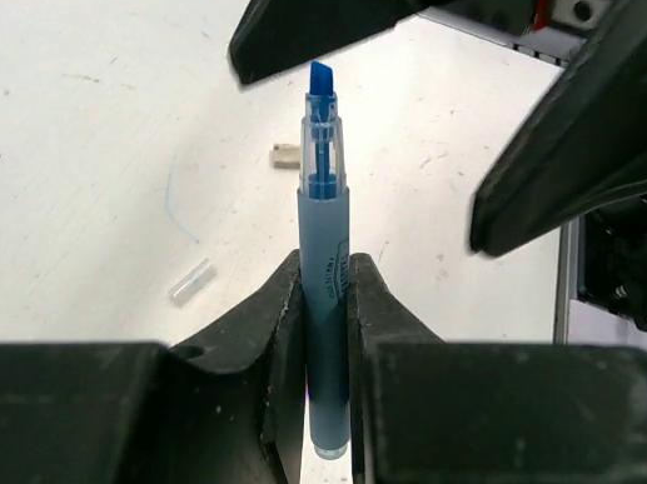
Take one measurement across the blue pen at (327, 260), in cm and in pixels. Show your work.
True size ≈ 1.0 cm
Edge pixels: (300, 260), (348, 260)
Apparent size = 348 − 300 = 48 px
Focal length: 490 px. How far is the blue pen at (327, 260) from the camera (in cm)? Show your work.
Distance = focal length × true size ÷ apparent size = 490 × 1.0 ÷ 48 = 10.2 cm
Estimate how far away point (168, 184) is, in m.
0.414
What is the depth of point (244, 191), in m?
0.424
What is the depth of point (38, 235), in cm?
36.8
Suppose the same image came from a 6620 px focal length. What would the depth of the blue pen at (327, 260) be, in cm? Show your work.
Distance = focal length × true size ÷ apparent size = 6620 × 1.0 ÷ 48 = 137.9 cm
